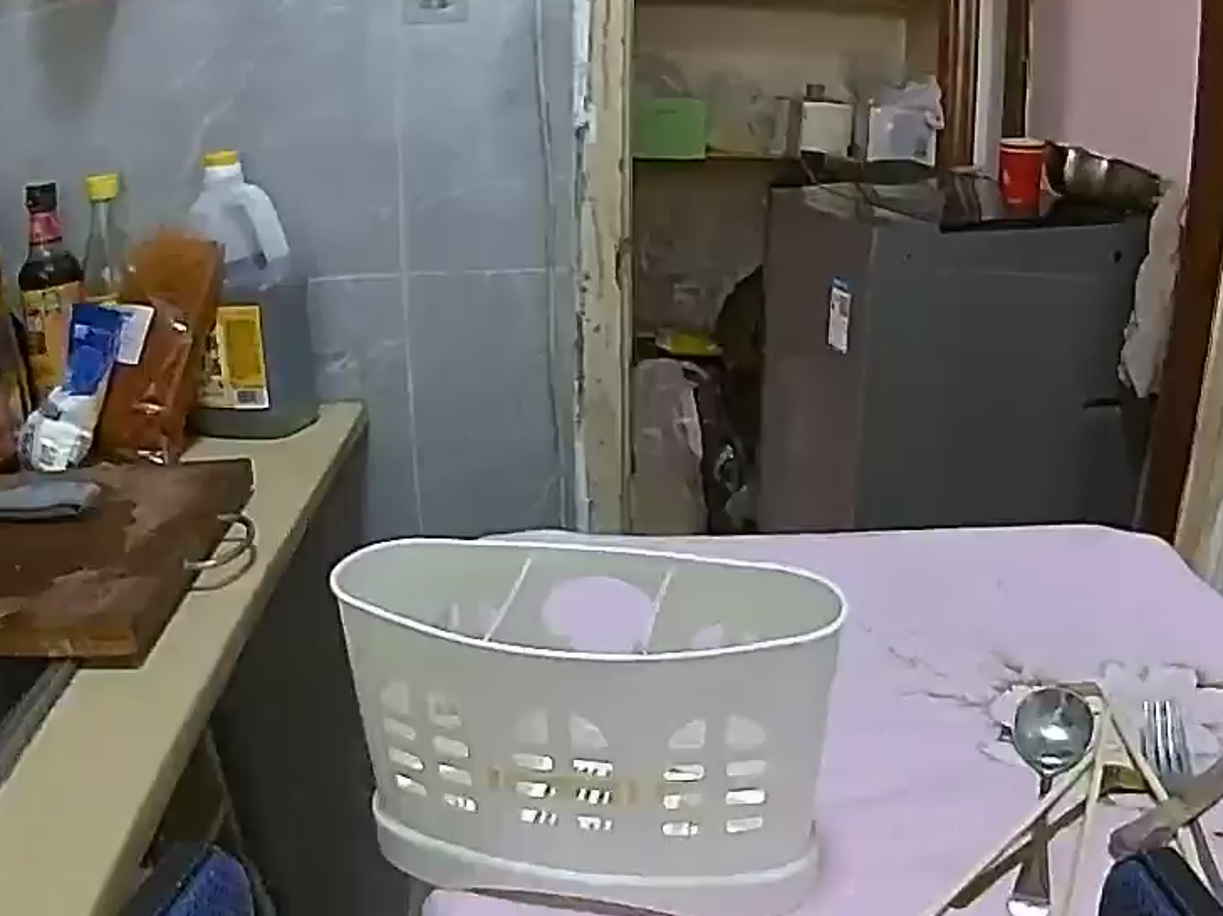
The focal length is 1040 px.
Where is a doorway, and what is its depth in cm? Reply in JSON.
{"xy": [1014, 22], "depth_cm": 182.1}
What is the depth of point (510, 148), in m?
0.86
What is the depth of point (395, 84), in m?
0.82
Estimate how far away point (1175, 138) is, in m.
1.34
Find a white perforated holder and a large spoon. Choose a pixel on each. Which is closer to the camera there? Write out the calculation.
White perforated holder: pixel (586, 720), depth ≈ 34.6 cm
Large spoon: pixel (1051, 727), depth ≈ 48.5 cm
Comparison: 34.6 < 48.5
Answer: white perforated holder
